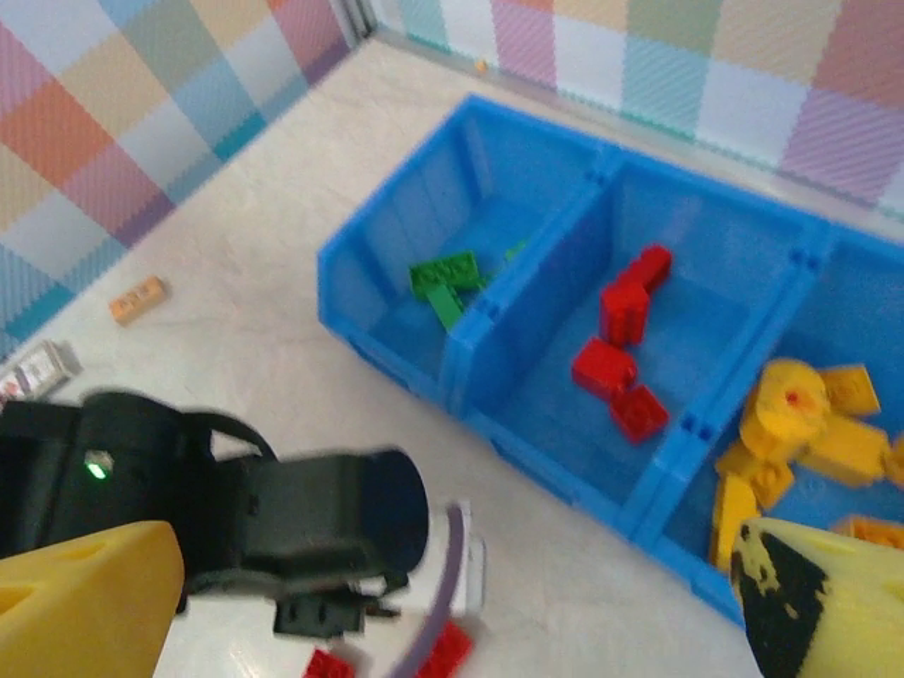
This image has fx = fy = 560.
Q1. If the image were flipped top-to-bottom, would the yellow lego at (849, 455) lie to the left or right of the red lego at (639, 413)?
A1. Right.

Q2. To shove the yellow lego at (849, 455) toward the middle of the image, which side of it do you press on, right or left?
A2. Right.

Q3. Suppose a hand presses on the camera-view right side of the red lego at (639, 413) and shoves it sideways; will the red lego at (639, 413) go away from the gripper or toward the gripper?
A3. Toward the gripper.

